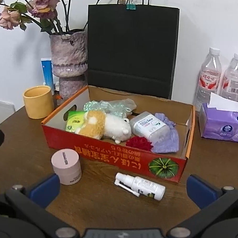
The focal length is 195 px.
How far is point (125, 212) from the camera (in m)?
0.328
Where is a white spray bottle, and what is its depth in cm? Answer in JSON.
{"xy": [142, 185], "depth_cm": 34.8}
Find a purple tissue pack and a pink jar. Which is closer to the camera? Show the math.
Purple tissue pack: at (224, 124), depth ≈ 46.9 cm
Pink jar: at (66, 163), depth ≈ 35.6 cm
Comparison: 35.6 < 46.9
Closer: pink jar
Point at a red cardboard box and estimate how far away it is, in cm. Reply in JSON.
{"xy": [113, 152], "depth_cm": 39.2}
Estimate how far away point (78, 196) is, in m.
0.353
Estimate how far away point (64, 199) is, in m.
0.344
